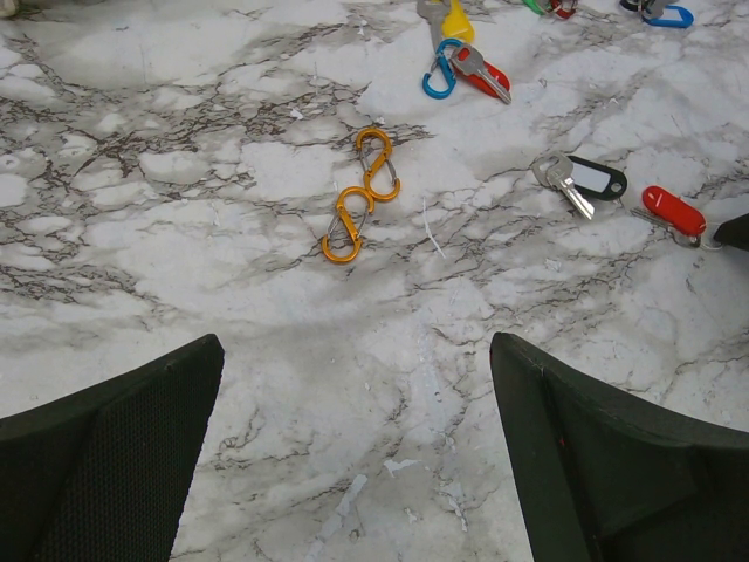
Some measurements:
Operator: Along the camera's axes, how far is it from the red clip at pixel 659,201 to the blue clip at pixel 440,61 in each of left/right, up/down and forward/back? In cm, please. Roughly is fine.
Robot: 15 cm left, 10 cm up, 1 cm forward
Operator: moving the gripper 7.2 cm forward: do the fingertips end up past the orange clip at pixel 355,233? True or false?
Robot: false
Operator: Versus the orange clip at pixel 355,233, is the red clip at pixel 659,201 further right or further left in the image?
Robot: right
